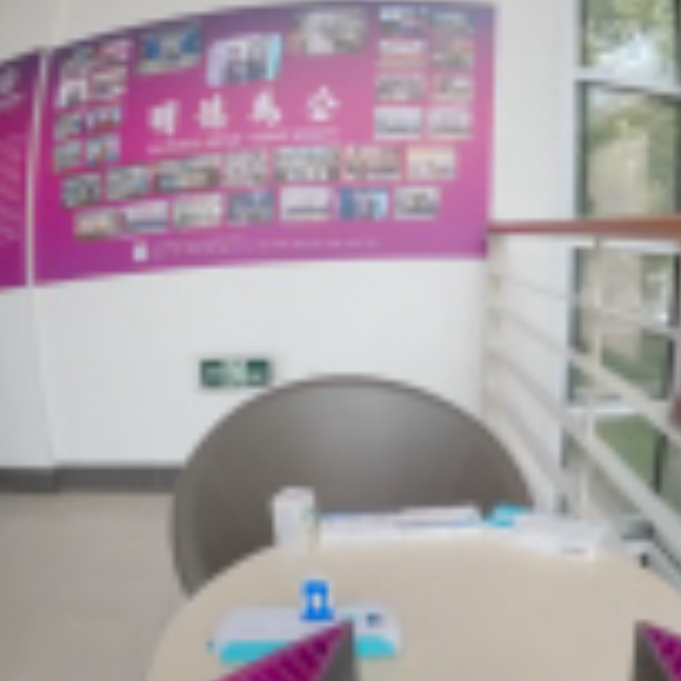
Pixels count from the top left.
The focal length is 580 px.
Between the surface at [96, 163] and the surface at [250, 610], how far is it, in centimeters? My estimate is 247.8 cm.
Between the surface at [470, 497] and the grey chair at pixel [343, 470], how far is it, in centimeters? My estimate is 31.3 cm.
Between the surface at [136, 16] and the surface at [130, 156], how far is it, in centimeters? My estimate is 70.9 cm.
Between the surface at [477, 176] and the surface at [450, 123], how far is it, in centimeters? My estimate is 26.9 cm.
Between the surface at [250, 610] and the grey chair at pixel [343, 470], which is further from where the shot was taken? The grey chair at pixel [343, 470] is the farther one.
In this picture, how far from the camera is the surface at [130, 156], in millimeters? The surface at [130, 156] sits about 2486 mm away.
